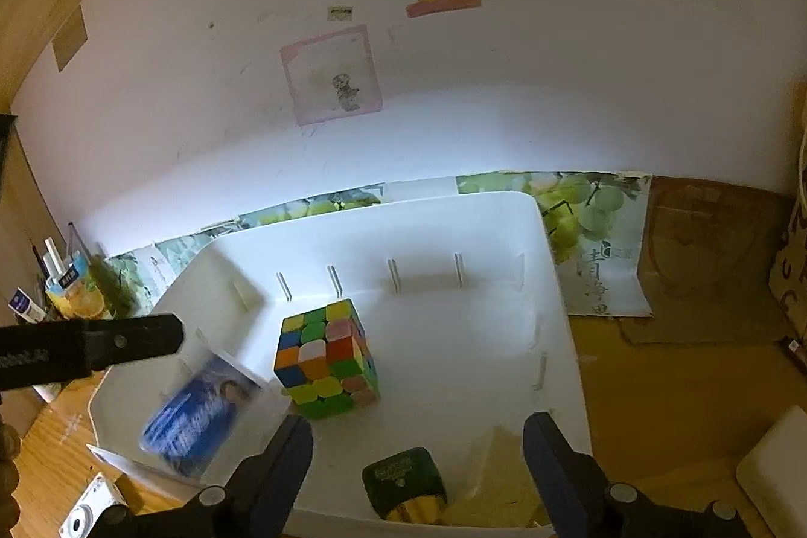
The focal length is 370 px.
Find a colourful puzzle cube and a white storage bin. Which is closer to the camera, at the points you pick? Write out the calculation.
Colourful puzzle cube: at (324, 365), depth ≈ 22.2 cm
White storage bin: at (451, 283), depth ≈ 32.6 cm
Depths: 22.2 < 32.6
Closer: colourful puzzle cube
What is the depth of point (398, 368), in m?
0.276
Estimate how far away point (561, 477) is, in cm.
8.0
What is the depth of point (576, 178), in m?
0.248
